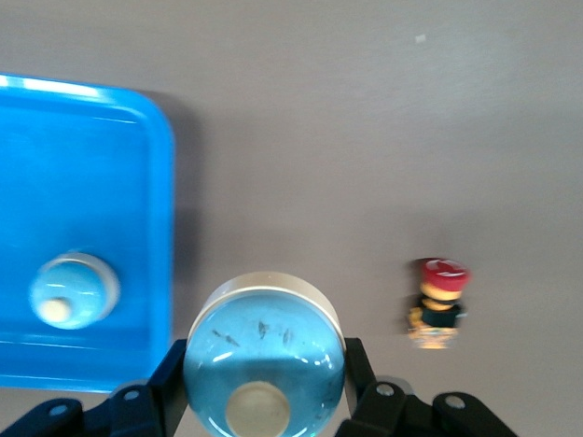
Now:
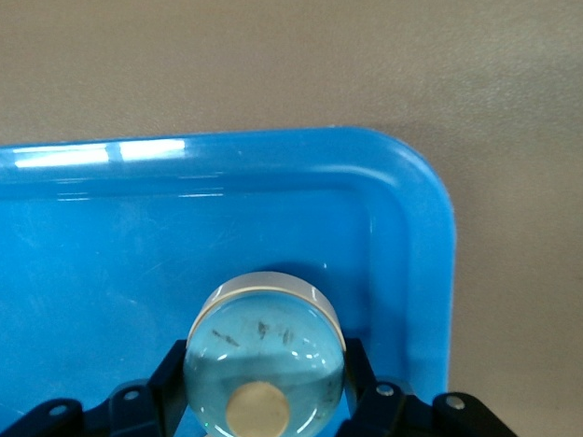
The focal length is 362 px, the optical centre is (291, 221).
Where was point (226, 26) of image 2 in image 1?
[74, 22]
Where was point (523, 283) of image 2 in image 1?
[225, 182]
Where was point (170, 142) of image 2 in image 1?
[32, 80]
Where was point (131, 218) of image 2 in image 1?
[12, 120]
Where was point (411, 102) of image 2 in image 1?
[170, 82]
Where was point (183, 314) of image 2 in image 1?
[42, 181]
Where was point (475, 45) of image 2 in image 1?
[200, 59]
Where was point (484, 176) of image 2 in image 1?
[205, 125]
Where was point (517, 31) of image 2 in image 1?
[219, 57]
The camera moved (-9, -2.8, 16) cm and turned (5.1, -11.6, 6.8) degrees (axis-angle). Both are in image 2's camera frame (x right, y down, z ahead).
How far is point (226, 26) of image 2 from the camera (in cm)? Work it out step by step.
Same point in image 1: (74, 22)
Lens distortion: small
With the camera's turn undone = (74, 22) rotated by (-5.1, 11.6, -6.8) degrees = (153, 97)
Shift in x = 153 - 226 = -73 px
Pixels from centre = 153 - 291 = -138 px
Depth = (focal length * move right - pixels from centre * move ahead) / shift = (362 * (-9) - (-138) * 16) / (-73) = (-3258 - (-2208)) / (-73) = -1050 / (-73) = 14.4 cm
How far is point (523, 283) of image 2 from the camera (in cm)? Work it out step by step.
Same point in image 1: (225, 182)
Lens distortion: small
With the camera's turn undone = (225, 182) rotated by (-5.1, 11.6, -6.8) degrees = (297, 218)
Shift in x = 297 - 523 = -226 px
Pixels from centre = 297 - 291 = 6 px
Depth = (focal length * move right - pixels from centre * move ahead) / shift = (362 * (-9) - 6 * 16) / (-226) = (-3258 - 96) / (-226) = -3354 / (-226) = 14.8 cm
